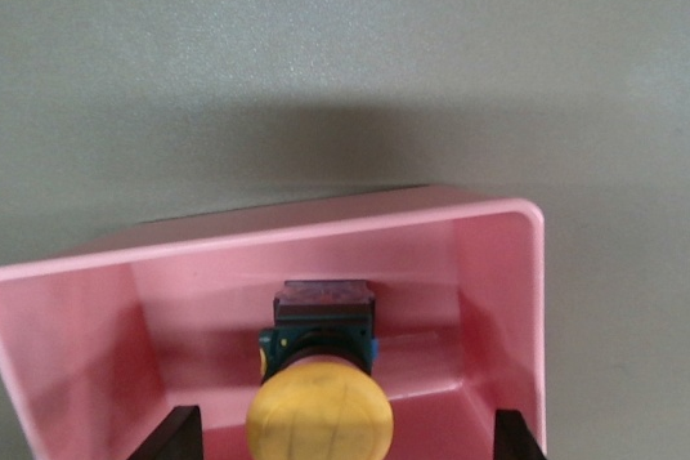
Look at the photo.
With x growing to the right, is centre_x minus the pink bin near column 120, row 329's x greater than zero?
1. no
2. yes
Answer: 2
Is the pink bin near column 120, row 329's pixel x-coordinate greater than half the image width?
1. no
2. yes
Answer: 1
